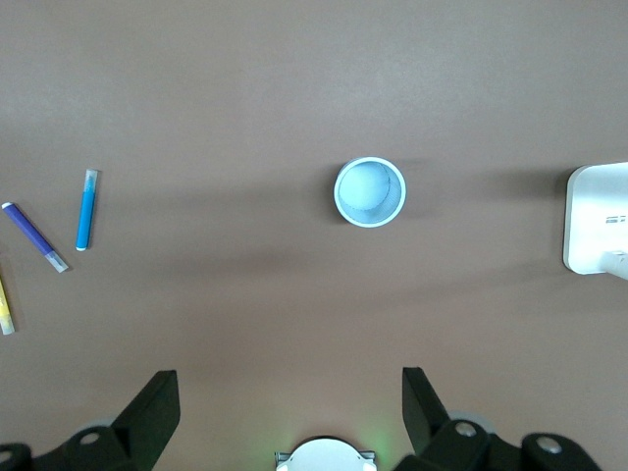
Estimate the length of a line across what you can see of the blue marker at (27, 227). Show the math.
Real span ≈ 13.1 cm
Opposite edges: (6, 203), (64, 269)
Apparent span = √((64 − 6)² + (269 − 203)²) = 88 px
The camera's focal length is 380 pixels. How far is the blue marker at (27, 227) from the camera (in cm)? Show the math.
Distance = focal length × real span / apparent span = 380 × 13.1 / 88 = 56.6 cm
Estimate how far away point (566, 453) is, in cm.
9.1
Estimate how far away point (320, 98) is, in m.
0.544
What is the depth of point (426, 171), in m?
0.569
